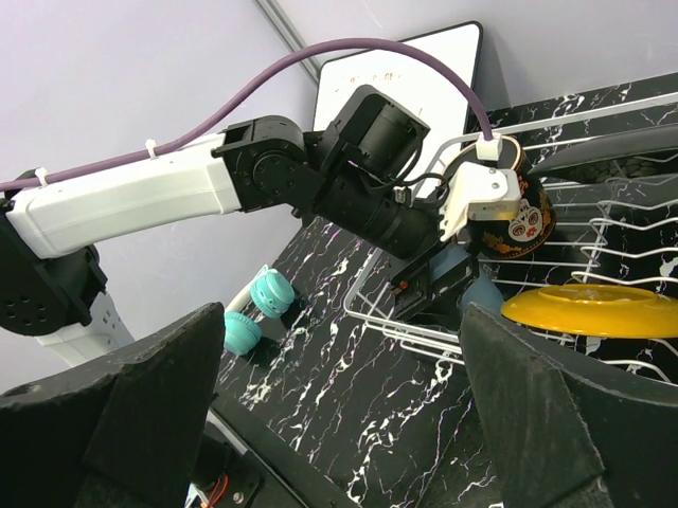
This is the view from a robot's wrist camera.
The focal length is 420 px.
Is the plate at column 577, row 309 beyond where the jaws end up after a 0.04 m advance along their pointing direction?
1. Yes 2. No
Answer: 1
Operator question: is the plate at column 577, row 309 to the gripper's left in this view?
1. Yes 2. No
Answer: 2
